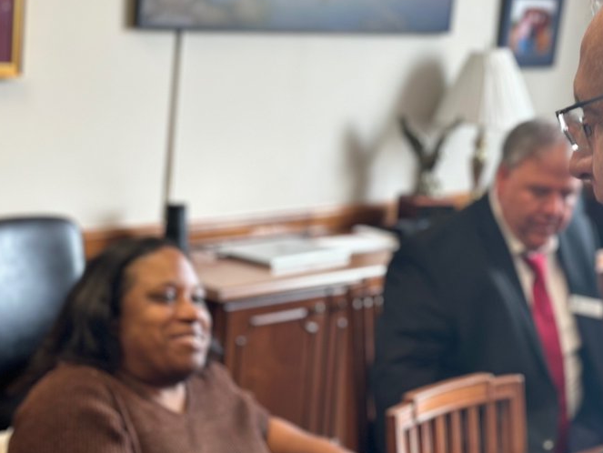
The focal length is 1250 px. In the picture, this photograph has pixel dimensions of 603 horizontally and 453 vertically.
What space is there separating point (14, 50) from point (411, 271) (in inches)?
60.6

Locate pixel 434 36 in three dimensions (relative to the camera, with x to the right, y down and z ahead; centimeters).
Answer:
(59, -84, 553)

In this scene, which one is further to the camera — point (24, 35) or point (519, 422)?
point (24, 35)

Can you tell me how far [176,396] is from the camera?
8.66 ft

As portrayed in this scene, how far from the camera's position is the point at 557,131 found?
3457 mm

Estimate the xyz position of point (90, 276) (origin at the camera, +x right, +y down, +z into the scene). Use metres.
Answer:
(-0.45, 0.11, 2.67)

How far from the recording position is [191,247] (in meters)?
4.67

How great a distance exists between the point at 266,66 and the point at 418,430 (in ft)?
8.38

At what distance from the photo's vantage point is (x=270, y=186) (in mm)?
5002

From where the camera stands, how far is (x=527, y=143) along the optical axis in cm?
346

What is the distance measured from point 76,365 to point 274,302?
1.77 metres

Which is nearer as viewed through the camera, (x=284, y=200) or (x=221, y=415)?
(x=221, y=415)

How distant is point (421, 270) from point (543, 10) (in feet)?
9.66

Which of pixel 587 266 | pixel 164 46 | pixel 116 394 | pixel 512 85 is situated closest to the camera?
pixel 116 394

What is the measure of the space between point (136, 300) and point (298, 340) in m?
1.84

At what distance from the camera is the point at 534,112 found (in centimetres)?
600

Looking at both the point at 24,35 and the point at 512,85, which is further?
the point at 512,85

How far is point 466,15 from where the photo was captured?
18.5ft

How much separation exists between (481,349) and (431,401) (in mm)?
834

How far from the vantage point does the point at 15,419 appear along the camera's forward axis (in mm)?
2450

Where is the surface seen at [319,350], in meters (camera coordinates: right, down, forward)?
(0.07, 0.45, 4.51)

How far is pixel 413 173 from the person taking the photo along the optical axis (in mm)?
5587

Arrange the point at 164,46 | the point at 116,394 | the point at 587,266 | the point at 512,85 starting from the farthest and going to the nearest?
the point at 512,85 → the point at 164,46 → the point at 587,266 → the point at 116,394
